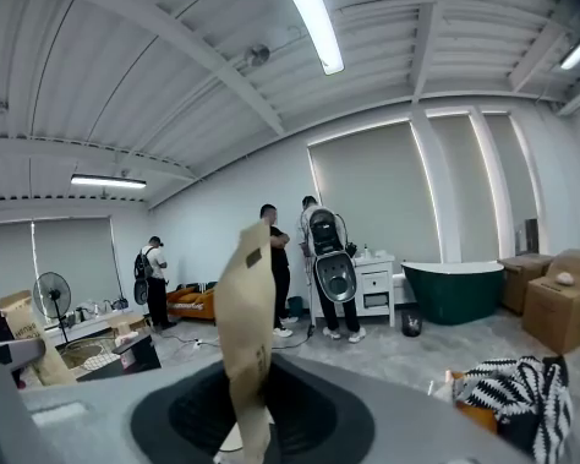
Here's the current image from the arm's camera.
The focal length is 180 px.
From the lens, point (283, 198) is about 304 cm away.
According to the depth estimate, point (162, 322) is 270 cm from the camera.
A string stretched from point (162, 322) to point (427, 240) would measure 466 cm.
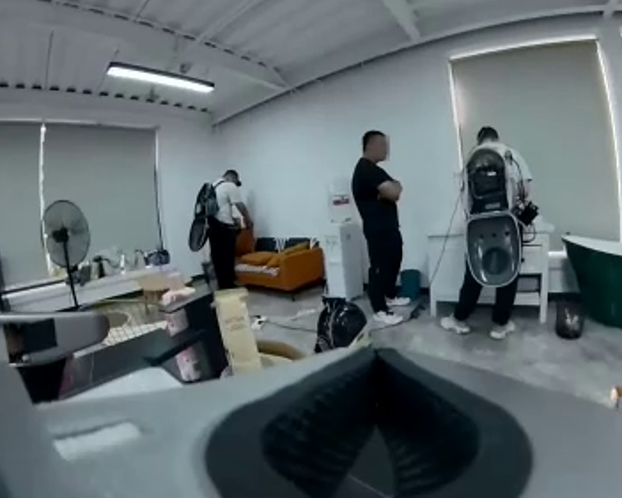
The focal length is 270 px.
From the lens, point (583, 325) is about 139 cm away.
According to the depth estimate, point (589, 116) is 146 cm from the camera.
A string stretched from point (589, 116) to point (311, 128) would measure 334 cm.
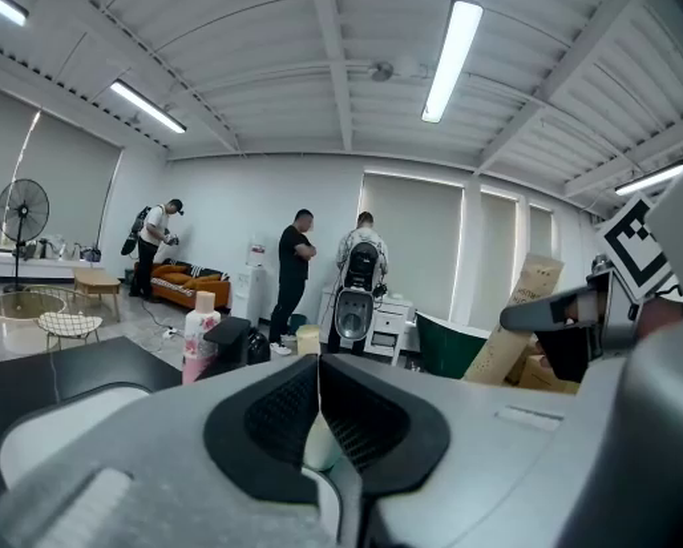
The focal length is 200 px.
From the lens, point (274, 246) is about 288 cm away.
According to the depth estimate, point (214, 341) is 22 cm from the camera.
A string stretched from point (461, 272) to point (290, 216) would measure 272 cm.
